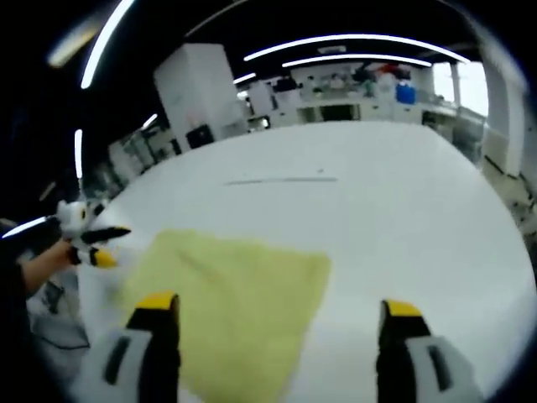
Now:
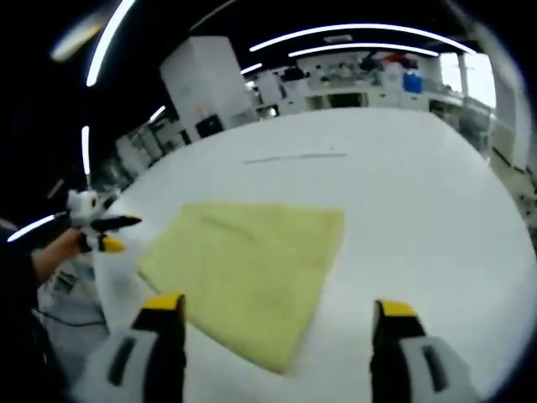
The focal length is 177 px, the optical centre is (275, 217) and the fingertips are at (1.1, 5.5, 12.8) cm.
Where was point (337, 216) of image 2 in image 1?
[322, 262]
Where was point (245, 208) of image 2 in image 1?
[223, 245]
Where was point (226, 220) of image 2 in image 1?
[203, 258]
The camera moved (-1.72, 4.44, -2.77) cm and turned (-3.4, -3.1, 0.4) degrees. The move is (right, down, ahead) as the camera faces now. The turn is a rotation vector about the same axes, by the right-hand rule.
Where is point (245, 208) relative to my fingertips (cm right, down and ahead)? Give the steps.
Same point in image 1: (223, 245)
Lens distortion: small
Without the rotation = (223, 245) rotated by (3.4, 3.1, -0.4) degrees = (234, 234)
Parallax in y = 234 − 208 = 26 px
Pixels from centre = 234 − 217 = 17 px
Depth = (focal length × move down − pixels from centre × move ahead) / parallax = (177 × 4.44 − 17 × (-2.77)) / 26 = (785.88 − (-47.09)) / 26 = 832.97 / 26 = 32.0 cm
Right of the camera ≈ -5.6 cm
Down from the camera ≈ -1.6 cm
Offset = (right, down, depth) − fingertips = (-5.6, -1.6, 32.0) − (1.1, 5.5, 12.8) = (-6.7, -7.1, 19.2) cm
Is that point where the fingertips would close? no
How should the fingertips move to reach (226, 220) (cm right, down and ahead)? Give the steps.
Same point in image 1: (203, 258)
Lens distortion: too large to triangulate
Depth by eye ≈ 30.3 cm
Right of the camera ≈ -8.6 cm
Down from the camera ≈ 0.5 cm
Offset = (right, down, depth) − fingertips = (-8.6, 0.5, 30.3) − (1.1, 5.5, 12.8) = (-9.7, -5.0, 17.5) cm
Is that point where the fingertips would close? no
